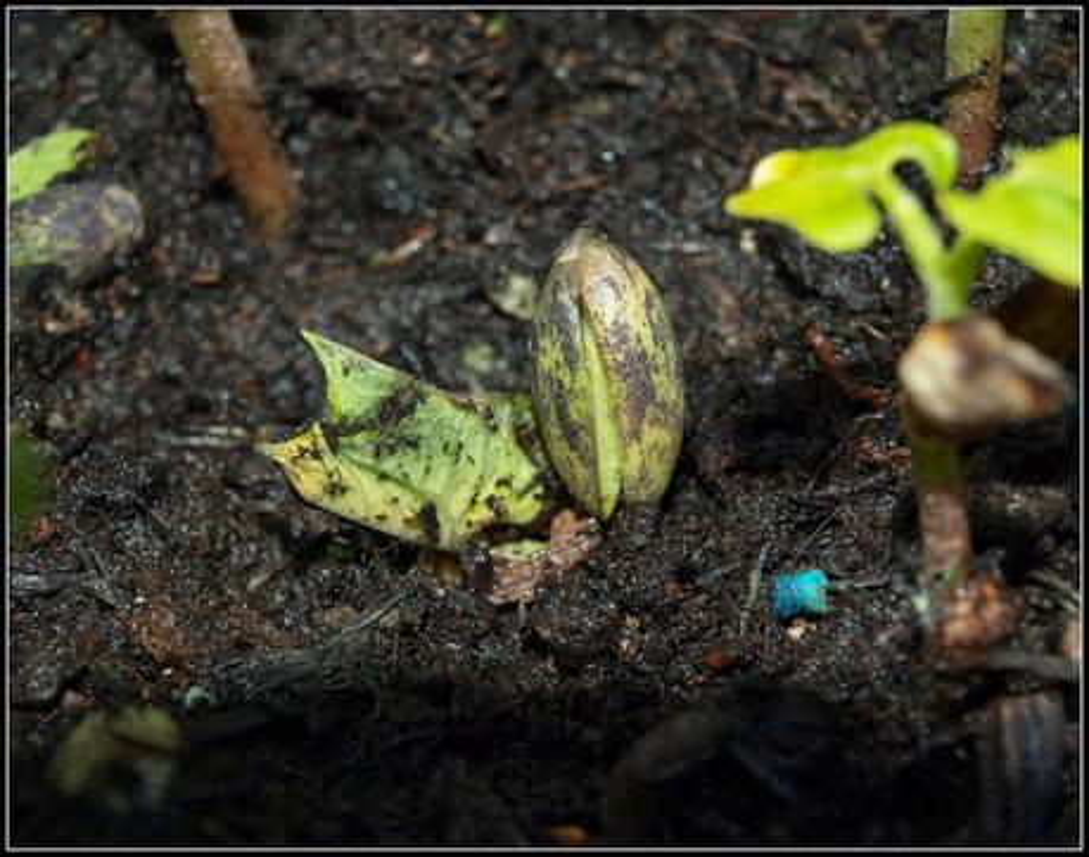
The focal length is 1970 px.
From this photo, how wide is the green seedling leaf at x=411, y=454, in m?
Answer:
0.011 m, roughly.
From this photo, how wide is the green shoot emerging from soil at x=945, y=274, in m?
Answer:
0.027 m, roughly.
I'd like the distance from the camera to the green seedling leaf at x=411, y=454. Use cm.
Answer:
Somewhere near 14.9 cm.
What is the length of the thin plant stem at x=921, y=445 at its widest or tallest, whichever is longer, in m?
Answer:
Maybe 0.027 m.
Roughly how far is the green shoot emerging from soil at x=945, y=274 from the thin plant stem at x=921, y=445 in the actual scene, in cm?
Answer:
That's roughly 1.1 cm.
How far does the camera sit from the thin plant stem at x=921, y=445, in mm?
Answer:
Around 120 mm.
